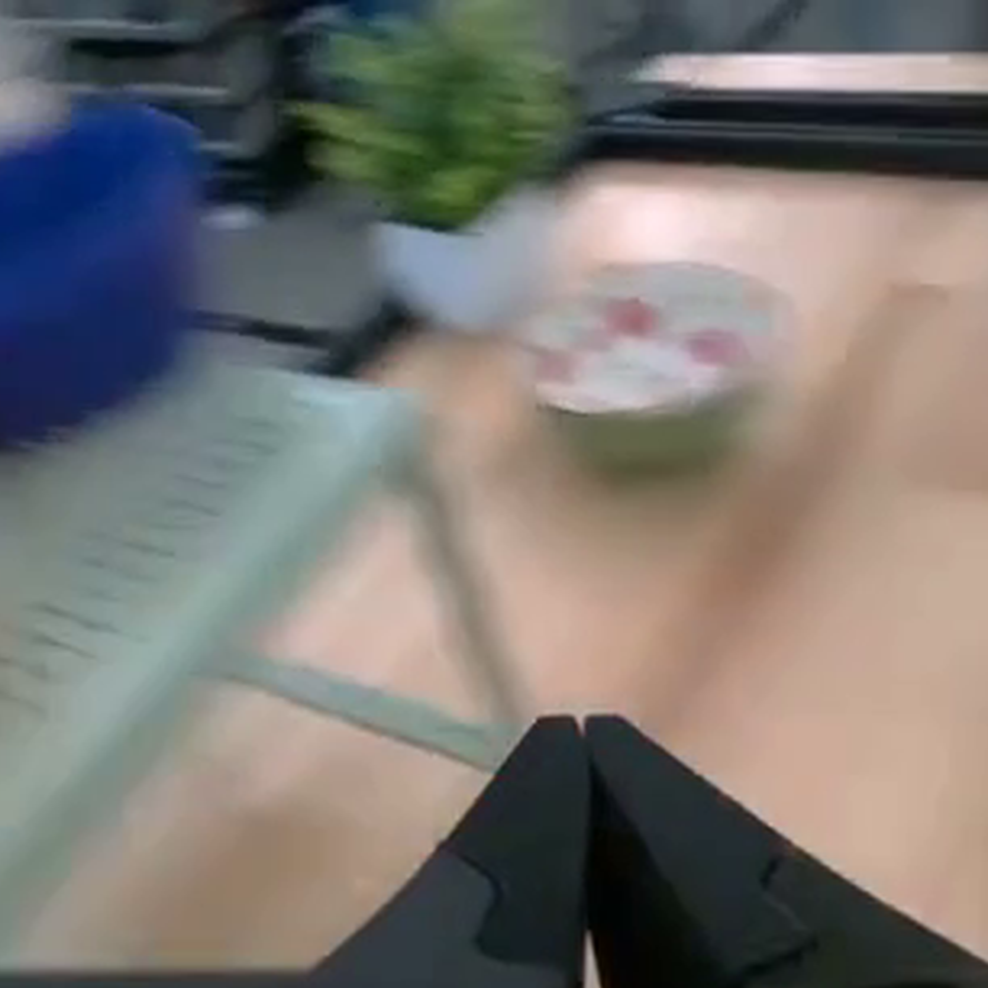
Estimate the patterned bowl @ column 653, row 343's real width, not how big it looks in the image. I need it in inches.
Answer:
about 4.2 in
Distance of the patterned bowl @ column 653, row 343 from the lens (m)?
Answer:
about 0.503 m
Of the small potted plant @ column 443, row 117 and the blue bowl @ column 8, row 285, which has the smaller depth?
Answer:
the blue bowl
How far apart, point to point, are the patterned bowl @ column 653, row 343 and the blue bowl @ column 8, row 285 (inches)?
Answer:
about 12.9 in
